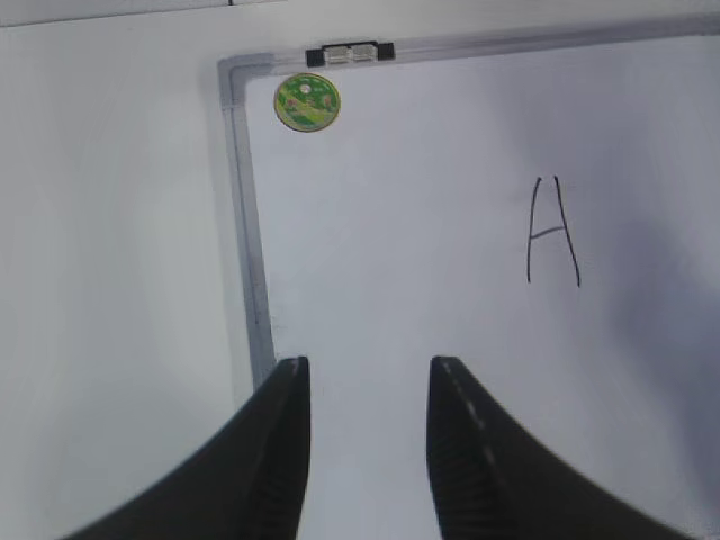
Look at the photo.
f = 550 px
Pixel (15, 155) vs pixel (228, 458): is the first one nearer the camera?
Nope
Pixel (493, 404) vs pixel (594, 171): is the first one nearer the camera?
Yep
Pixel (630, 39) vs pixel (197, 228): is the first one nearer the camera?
Nope
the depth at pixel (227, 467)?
7.7cm
